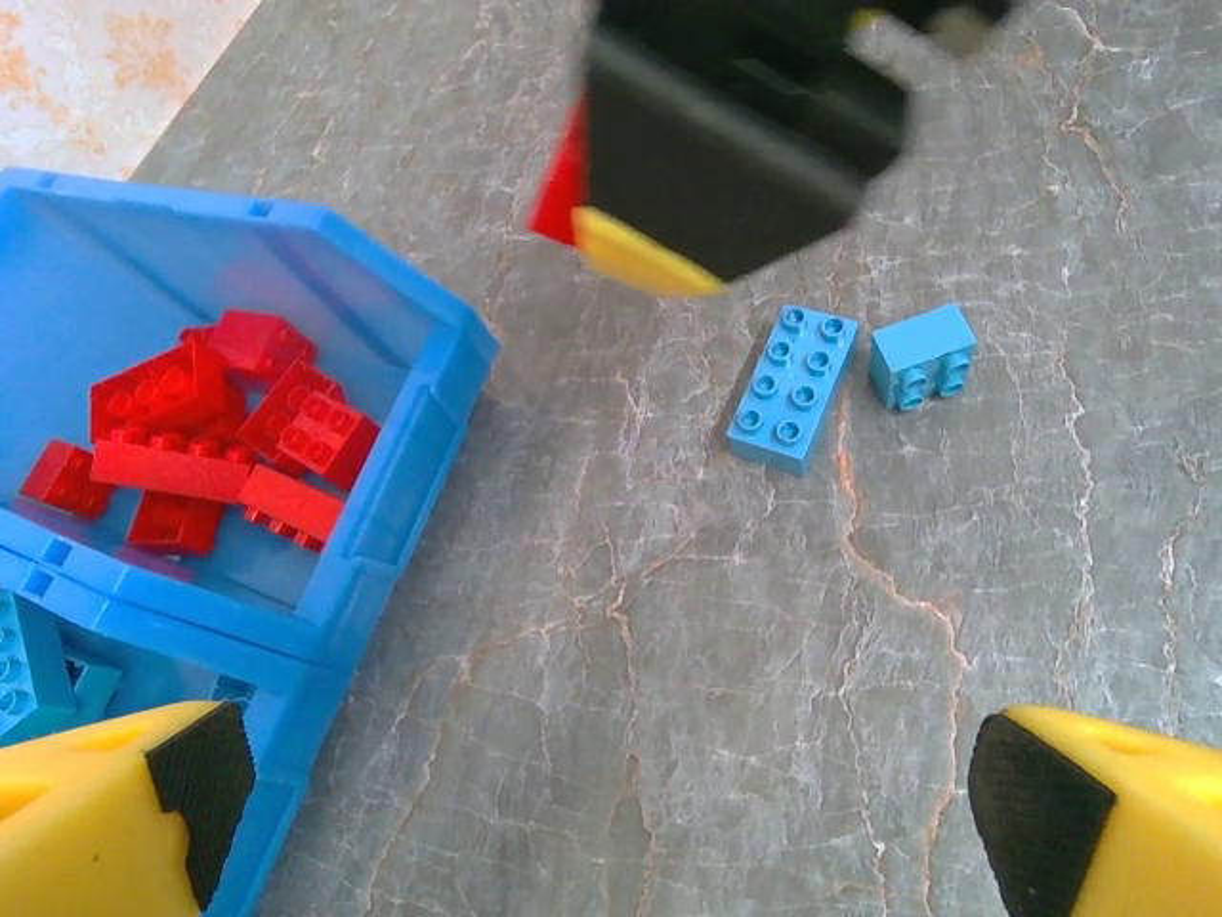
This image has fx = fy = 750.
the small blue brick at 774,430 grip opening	0.032 metres
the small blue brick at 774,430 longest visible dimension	0.066 metres
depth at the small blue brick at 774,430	0.290 metres
